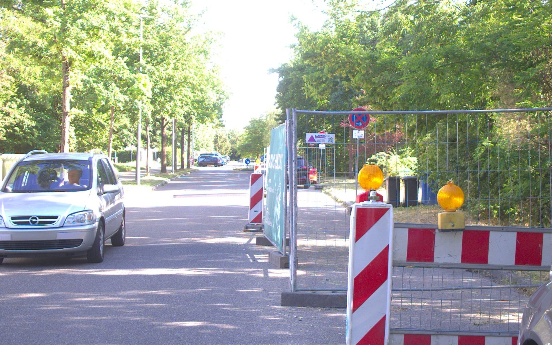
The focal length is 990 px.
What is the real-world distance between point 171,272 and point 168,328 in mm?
4189

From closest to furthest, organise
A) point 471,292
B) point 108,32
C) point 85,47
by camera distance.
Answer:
point 471,292, point 108,32, point 85,47

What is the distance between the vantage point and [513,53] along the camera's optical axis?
15.3 metres

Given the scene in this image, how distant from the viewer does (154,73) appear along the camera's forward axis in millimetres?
46051

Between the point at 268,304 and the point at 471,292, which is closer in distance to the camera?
the point at 268,304

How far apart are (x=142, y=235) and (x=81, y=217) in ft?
16.4

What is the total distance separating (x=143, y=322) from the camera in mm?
9163

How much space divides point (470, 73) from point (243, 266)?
698cm

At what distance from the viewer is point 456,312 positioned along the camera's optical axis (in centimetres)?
1001

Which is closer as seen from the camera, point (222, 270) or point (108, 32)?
point (222, 270)

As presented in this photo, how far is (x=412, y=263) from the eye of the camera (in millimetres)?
7009

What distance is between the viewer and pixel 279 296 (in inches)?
427

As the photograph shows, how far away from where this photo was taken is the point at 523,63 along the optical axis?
15380 mm

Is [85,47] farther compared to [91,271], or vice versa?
[85,47]

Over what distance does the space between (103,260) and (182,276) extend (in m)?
2.42

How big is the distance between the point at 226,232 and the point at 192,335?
36.9 ft

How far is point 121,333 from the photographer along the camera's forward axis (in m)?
8.52

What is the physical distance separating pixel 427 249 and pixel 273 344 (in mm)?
1715

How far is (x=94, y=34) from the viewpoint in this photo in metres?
29.3

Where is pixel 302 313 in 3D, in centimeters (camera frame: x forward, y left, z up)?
(974, -28, -142)

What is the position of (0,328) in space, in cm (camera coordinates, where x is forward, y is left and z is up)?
(885, 246, -142)

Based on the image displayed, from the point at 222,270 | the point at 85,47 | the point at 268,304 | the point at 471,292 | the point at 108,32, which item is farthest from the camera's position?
the point at 85,47

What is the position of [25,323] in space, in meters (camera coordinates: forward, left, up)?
(9.05, 2.28, -1.41)
